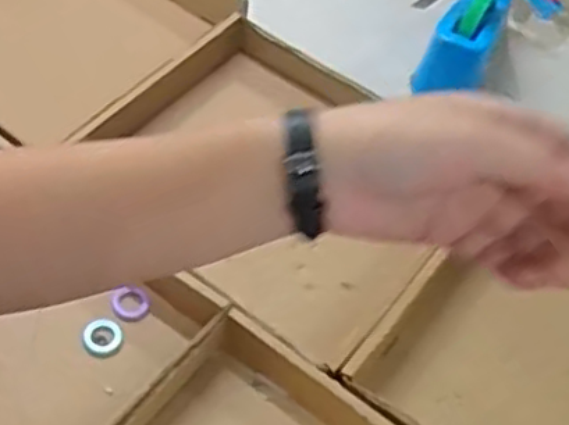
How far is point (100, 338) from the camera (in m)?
0.810
